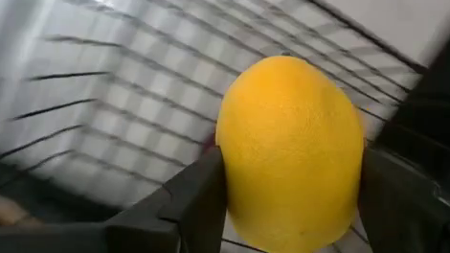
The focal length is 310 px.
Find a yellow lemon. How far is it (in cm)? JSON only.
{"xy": [288, 154], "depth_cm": 8.3}
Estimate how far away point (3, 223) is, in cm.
24.6
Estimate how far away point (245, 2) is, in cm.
27.4
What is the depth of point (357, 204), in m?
0.101
